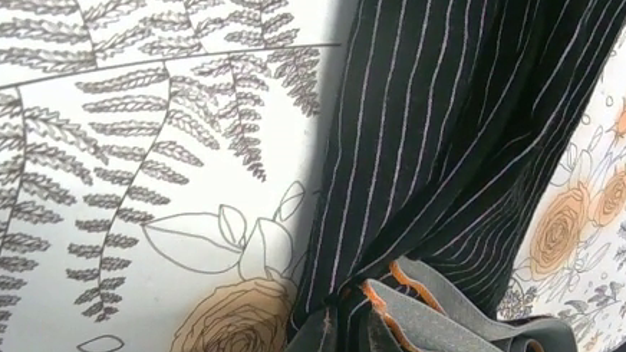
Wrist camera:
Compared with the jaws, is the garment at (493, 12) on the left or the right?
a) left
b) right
b)

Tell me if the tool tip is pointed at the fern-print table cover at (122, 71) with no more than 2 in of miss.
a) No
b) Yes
a)

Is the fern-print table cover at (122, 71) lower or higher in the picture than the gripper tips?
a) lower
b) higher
b)

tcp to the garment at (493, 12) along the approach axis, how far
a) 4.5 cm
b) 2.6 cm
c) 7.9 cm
a)

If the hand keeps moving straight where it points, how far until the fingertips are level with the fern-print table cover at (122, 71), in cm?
0.7 cm.

